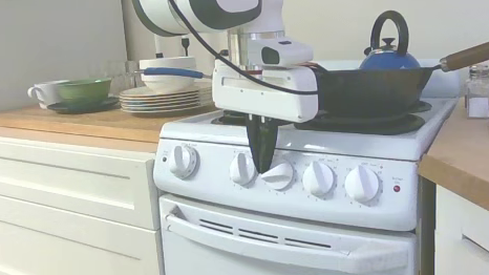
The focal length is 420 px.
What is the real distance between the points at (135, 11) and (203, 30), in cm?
12.1
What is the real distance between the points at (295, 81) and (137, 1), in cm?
24.5
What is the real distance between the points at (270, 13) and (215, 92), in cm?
17.8
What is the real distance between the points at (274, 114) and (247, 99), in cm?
5.9
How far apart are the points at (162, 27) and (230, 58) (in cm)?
10.4
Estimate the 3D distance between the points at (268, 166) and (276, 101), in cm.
12.1
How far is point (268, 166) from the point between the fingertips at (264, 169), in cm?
1.2
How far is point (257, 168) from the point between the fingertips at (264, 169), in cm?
1.3
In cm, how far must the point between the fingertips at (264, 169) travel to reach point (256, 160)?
2.2
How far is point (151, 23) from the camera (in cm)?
58.4
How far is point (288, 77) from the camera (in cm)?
56.2
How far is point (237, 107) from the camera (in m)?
0.655
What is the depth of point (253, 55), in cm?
58.3
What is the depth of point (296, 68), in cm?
57.3
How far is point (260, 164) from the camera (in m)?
0.650
